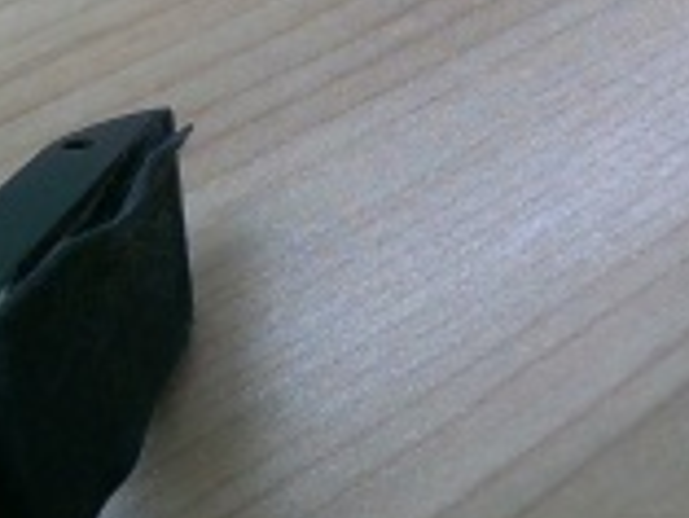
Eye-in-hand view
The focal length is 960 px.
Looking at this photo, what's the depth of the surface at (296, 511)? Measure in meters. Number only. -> 0.101
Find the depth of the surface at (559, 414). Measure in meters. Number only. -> 0.100
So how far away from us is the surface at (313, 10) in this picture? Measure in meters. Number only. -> 0.121
